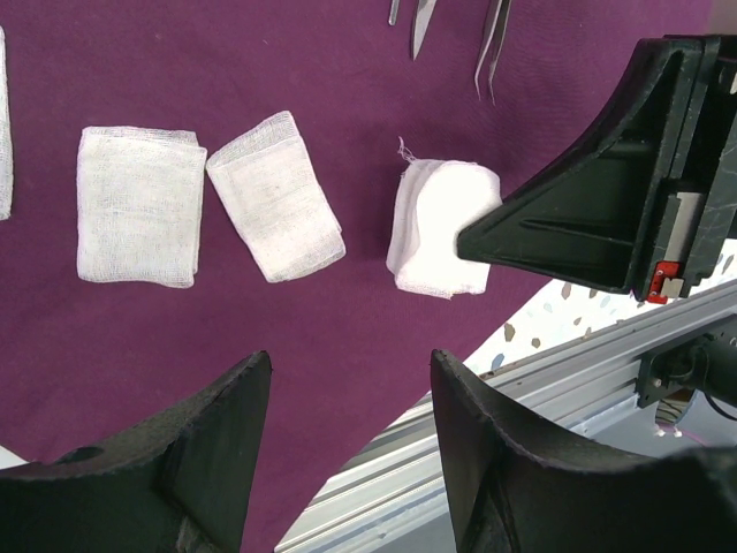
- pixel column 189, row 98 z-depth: 190 millimeters
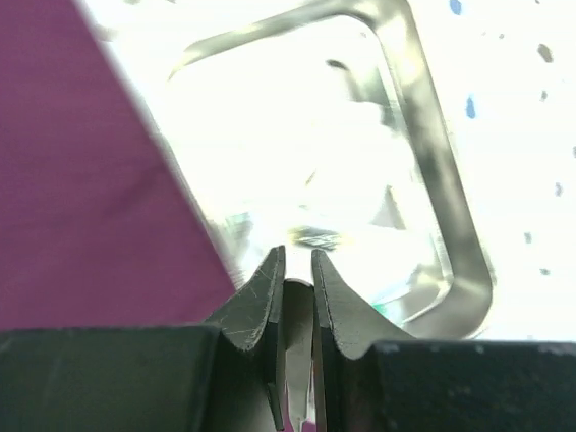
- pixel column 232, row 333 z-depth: 75 millimeters
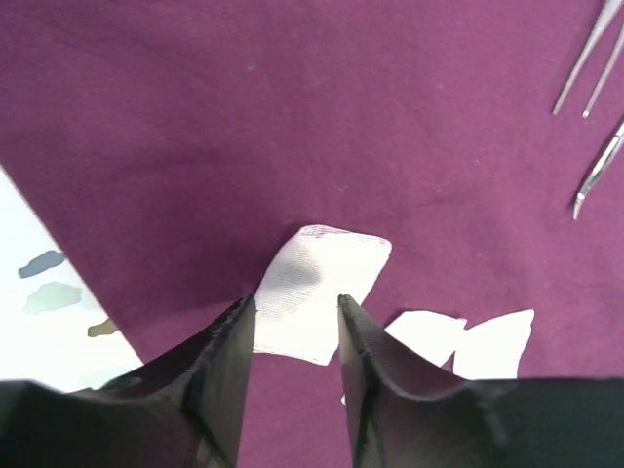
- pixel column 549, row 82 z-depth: 150 millimeters
